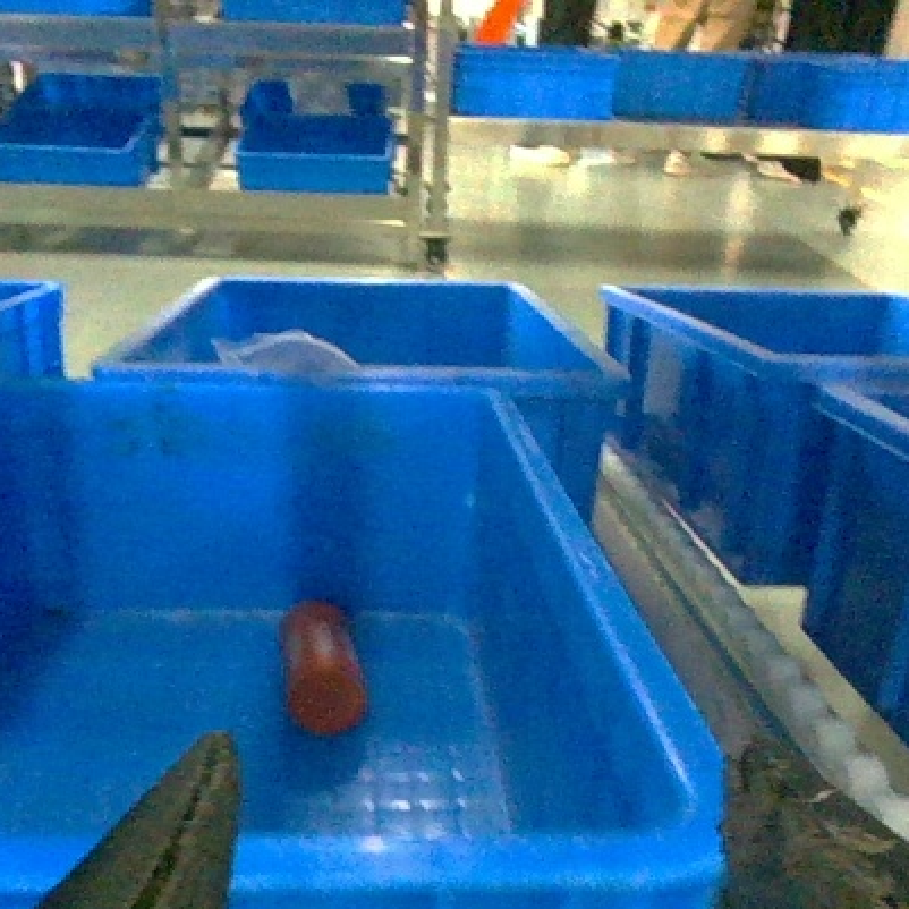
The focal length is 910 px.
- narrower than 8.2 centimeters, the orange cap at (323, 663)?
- yes
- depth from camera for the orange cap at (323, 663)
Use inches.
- Roughly 19.2 inches.
